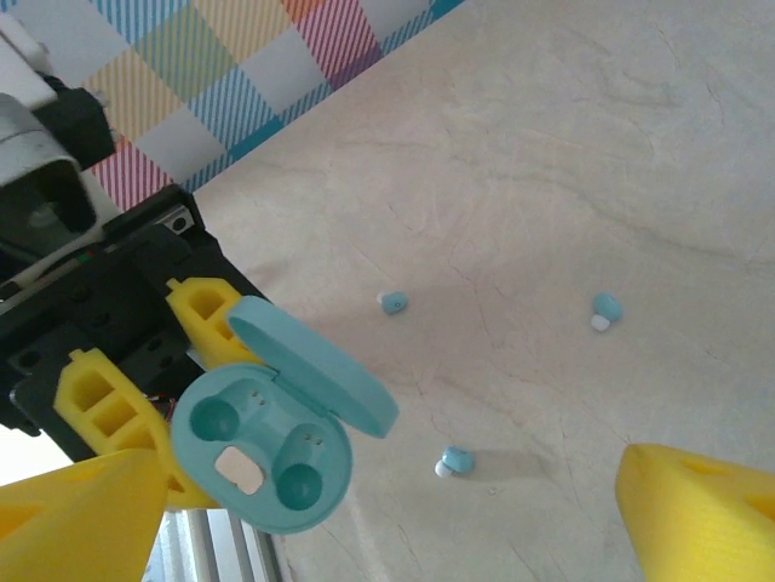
In reality, the light blue charging case is 2.2 inches wide.
Checking the tiny pale blue earbud at [394, 302] against the light blue charging case, the one with less depth is the light blue charging case.
A string stretched from the light blue charging case at [279, 412] to the tiny pale blue earbud at [394, 302] would measure 10.8 inches.
